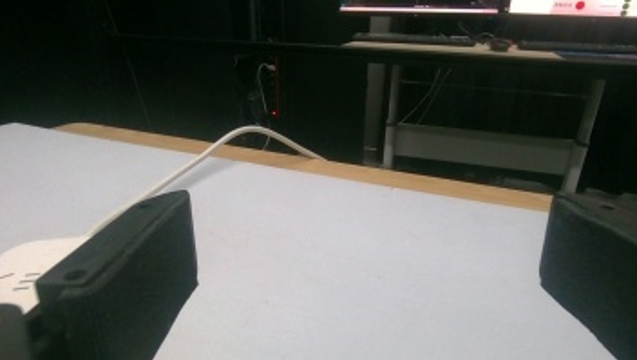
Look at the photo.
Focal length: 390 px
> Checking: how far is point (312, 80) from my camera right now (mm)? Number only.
2177
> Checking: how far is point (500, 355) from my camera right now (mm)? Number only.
220
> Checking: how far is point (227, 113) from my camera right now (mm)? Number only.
1694
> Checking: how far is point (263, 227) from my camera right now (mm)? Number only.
348
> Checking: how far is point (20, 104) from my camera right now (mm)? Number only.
1132
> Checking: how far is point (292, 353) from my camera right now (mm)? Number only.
219
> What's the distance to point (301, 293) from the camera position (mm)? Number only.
266
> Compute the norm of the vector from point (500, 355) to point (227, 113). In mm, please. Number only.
1601
